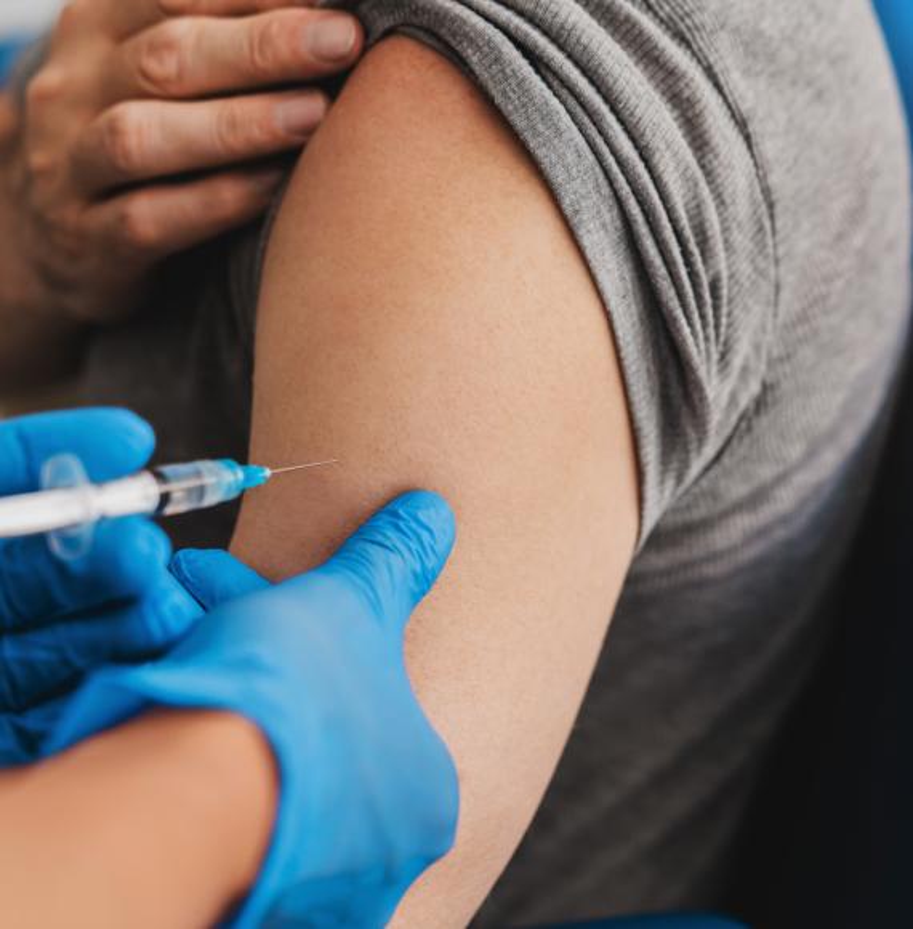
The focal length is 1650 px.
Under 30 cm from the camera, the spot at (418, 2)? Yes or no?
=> No
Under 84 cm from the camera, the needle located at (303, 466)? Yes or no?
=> Yes
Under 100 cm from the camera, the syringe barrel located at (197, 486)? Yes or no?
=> Yes
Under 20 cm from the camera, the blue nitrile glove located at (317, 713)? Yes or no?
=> No
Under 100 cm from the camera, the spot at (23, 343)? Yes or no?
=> Yes
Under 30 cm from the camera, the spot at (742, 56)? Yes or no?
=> No
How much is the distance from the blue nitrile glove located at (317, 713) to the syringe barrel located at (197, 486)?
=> 8.8 cm
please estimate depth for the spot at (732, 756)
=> 71.3 cm
